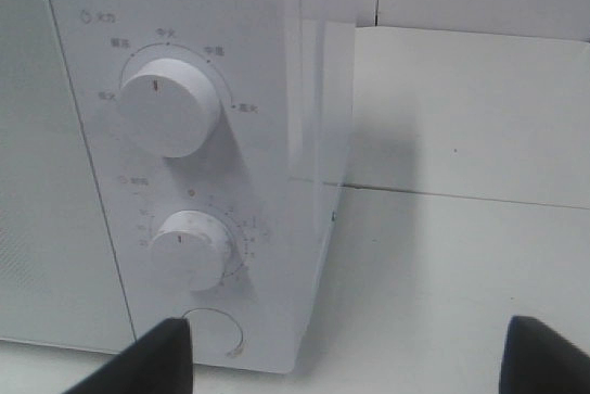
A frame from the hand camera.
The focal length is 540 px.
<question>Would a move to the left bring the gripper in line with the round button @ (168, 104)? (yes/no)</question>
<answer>yes</answer>
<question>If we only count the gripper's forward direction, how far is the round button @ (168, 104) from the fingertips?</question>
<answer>11.6 centimeters ahead.</answer>
